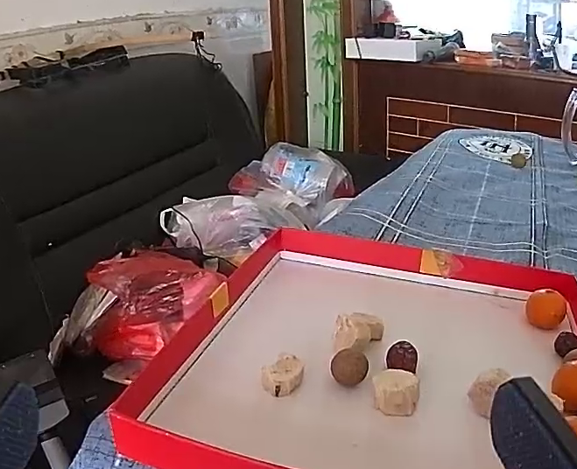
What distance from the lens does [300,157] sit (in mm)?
1234

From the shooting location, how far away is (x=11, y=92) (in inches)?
40.00

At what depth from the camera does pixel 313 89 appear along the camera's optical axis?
1.78 meters

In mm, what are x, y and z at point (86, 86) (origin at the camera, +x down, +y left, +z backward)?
(-335, 453, -1122)

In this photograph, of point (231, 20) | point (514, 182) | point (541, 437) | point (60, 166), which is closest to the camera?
point (541, 437)

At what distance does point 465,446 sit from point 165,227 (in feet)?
3.12

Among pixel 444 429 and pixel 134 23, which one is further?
pixel 134 23

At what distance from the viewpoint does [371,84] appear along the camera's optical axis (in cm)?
152.0

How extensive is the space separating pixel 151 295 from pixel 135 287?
29 millimetres

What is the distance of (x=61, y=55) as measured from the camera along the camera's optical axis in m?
1.18

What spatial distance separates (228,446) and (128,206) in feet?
3.02

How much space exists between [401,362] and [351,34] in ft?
4.50

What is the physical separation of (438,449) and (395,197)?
1.261 feet

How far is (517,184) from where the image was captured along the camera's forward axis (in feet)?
2.27

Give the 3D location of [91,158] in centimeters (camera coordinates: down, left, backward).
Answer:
(-15.7, 40.7, -105.6)

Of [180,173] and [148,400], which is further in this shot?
[180,173]

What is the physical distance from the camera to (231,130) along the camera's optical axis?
142.9 centimetres

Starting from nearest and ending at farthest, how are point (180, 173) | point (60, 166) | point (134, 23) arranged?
point (60, 166), point (180, 173), point (134, 23)

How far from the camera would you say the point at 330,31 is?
65.62 inches

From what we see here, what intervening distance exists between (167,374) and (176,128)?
1.05 meters

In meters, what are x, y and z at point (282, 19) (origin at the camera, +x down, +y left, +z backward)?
(-0.684, 0.015, -1.623)

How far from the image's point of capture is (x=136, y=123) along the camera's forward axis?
1168mm

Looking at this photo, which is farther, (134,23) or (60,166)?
(134,23)
